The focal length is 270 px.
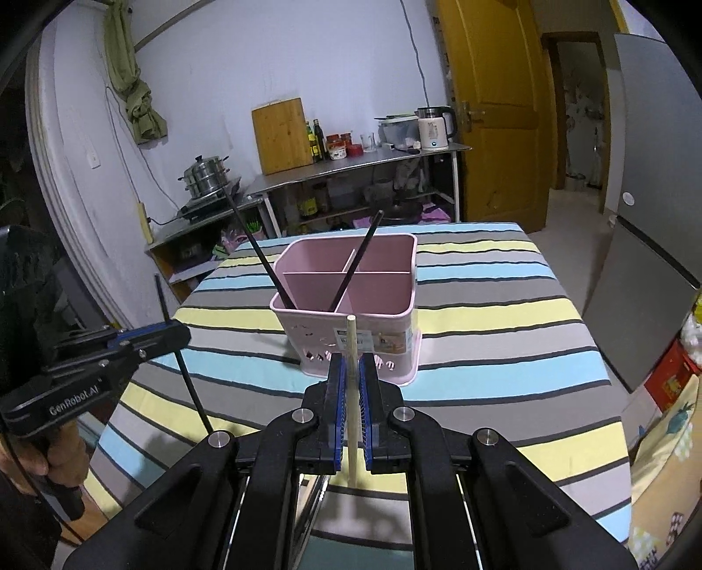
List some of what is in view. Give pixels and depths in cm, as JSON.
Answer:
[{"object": "steel counter", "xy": [351, 167], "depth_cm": 118.2}, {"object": "pink rectangular plastic utensil basket", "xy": [316, 333], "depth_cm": 27.4}]

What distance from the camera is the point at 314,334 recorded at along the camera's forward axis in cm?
27.6

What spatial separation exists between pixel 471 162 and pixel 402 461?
1.67 meters

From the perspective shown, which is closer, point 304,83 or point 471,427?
point 471,427

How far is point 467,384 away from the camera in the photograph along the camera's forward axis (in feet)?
0.87

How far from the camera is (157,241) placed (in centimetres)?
117.0

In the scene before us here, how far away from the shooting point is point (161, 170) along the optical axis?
1317 millimetres

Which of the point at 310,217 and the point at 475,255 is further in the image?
the point at 310,217

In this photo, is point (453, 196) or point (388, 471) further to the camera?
point (453, 196)

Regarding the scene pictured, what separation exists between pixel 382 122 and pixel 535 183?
1180 millimetres

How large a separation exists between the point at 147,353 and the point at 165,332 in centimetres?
2.0

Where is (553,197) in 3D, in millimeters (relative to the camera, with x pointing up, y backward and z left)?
(1061, -2180, -2233)

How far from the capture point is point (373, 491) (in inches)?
7.94

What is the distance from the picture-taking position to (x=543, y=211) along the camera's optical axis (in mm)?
1641

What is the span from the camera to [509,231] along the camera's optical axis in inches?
20.25

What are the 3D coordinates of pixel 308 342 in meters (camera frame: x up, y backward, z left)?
(-0.053, -0.291, 0.045)

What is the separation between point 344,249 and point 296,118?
1.43 meters

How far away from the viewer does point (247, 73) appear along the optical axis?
44.51 inches
